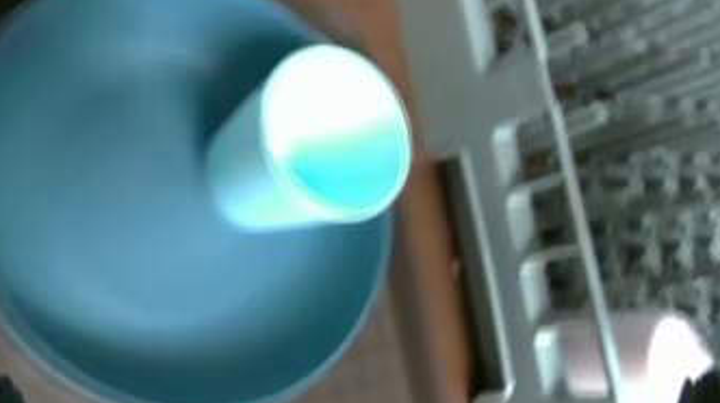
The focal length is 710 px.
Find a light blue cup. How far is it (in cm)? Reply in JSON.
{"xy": [309, 141], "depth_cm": 35.4}
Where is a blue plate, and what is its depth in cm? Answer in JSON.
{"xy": [83, 224], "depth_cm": 31.3}
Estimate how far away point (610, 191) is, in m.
0.55
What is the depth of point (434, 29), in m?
0.46
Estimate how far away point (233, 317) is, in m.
0.34
